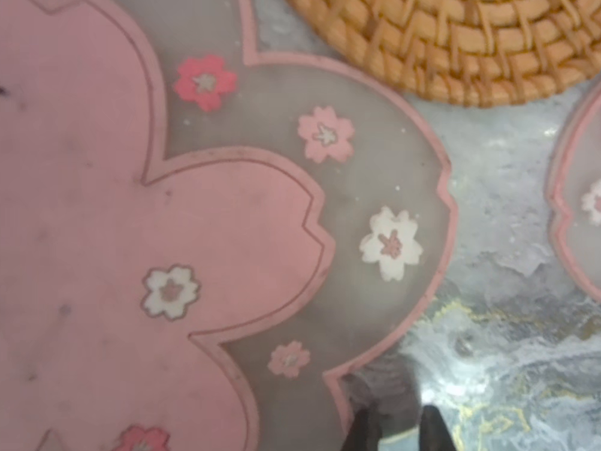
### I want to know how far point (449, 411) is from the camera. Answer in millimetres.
99 millimetres

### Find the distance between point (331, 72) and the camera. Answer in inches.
3.3 inches

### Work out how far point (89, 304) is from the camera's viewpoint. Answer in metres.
0.092 metres

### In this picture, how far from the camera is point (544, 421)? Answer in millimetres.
100 millimetres

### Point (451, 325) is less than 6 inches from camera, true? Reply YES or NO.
YES

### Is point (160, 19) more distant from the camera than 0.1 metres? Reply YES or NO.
NO

